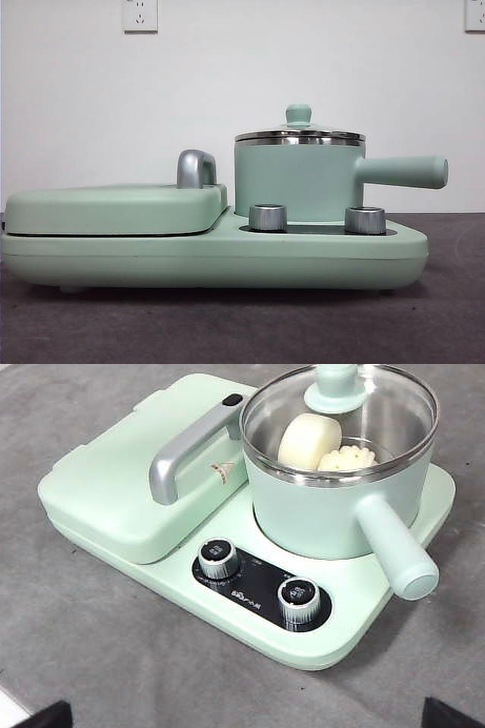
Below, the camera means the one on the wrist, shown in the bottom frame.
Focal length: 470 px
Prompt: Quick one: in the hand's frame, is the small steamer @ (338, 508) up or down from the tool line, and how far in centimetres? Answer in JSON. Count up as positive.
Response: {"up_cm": 0.8}

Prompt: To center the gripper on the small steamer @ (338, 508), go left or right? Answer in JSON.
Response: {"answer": "right"}

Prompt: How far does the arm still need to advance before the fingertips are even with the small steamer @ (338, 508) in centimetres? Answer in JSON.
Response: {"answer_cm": 25.6}

